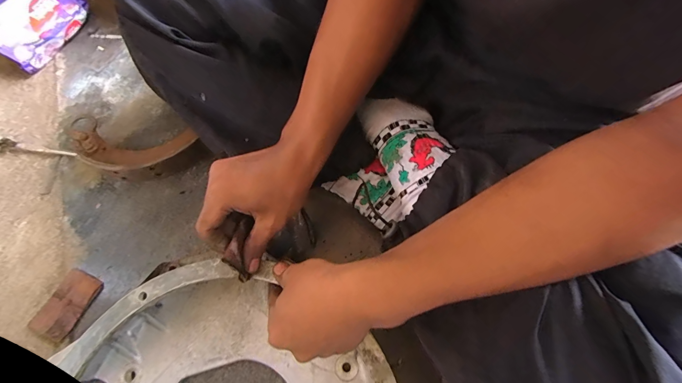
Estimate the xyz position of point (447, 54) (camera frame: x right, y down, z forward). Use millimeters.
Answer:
(109, -140, 327)

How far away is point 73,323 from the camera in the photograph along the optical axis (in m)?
0.388

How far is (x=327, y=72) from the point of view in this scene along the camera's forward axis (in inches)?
11.94

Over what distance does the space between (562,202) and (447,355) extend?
0.148m

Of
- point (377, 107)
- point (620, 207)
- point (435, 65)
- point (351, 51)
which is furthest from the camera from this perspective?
point (377, 107)

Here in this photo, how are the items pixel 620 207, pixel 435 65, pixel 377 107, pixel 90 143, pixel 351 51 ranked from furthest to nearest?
pixel 90 143, pixel 377 107, pixel 435 65, pixel 351 51, pixel 620 207

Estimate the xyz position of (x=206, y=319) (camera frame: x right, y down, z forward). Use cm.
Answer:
(-16.0, 15.2, 38.0)

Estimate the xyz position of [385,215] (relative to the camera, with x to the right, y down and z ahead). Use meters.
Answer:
(0.054, 0.029, 0.386)

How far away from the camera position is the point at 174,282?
0.341 meters

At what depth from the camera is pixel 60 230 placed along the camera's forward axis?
17.18 inches

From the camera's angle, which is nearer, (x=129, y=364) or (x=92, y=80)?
(x=129, y=364)

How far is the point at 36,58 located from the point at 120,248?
0.386 metres

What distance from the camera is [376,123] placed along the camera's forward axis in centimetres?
37.1

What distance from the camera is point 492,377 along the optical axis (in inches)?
8.72

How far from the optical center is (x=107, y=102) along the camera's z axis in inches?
20.57

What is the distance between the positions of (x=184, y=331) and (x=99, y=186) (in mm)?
254

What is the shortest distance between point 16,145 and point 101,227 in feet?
0.675

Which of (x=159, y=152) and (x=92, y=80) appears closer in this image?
(x=159, y=152)

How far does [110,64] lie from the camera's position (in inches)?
21.79

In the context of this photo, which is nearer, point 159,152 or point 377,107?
point 377,107

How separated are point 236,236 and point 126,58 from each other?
45.2cm

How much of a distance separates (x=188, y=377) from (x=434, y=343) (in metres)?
0.281

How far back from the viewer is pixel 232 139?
1.275 feet
